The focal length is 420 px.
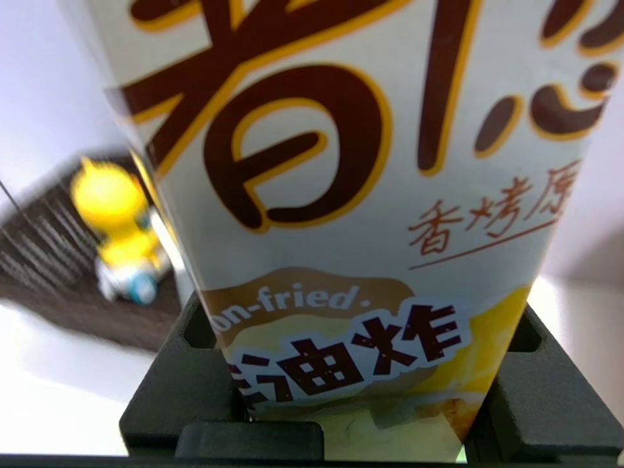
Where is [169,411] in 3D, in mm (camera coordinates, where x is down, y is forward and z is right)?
(29, 67, -23)

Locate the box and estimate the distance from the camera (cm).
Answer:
(357, 195), 4.7 cm

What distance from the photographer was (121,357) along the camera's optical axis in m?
0.381

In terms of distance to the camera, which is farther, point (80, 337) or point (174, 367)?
point (80, 337)

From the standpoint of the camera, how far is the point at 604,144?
28.5 centimetres

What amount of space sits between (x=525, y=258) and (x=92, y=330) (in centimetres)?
38.2

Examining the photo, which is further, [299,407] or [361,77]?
[299,407]

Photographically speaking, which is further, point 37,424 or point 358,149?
point 37,424

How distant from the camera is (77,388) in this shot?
1.181 feet

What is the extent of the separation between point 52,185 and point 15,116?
137 millimetres

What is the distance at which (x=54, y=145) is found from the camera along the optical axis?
0.497 meters

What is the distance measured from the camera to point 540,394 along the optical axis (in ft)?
0.230

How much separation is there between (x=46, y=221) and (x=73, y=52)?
165 millimetres

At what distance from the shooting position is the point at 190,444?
0.060m

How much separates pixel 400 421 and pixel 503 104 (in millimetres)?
56

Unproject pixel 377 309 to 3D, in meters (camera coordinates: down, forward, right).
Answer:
(0.010, 0.057, 0.009)

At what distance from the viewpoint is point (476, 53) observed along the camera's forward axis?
0.126 ft

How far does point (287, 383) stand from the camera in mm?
66
